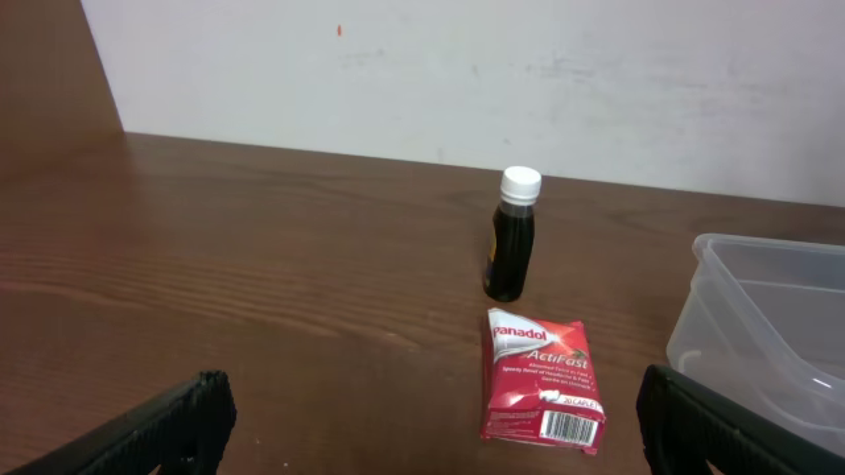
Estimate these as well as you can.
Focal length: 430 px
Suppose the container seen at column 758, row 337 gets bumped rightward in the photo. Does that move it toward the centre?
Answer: No
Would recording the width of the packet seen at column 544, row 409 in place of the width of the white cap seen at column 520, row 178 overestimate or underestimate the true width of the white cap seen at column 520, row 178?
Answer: Overestimate
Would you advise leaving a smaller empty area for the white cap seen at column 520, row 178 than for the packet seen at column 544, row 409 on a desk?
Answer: Yes
